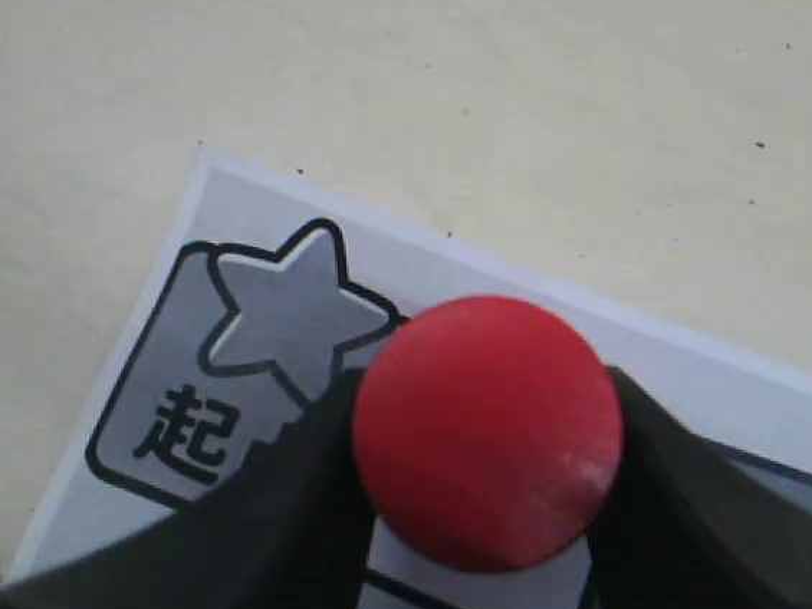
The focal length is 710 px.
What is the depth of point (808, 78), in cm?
15.8
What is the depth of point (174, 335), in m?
0.144
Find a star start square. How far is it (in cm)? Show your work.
Position in the image: (272, 358)
Edge pixels: (87, 459), (344, 248)
Size in pixels = √((344 − 87)² + (459 − 248)²) = 333 px
Physical size ≈ 6.4 cm
Distance = focal length × physical size ÷ size in pixels = 710 × 6.4 ÷ 333 = 13.6 cm
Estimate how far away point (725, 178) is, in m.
0.153
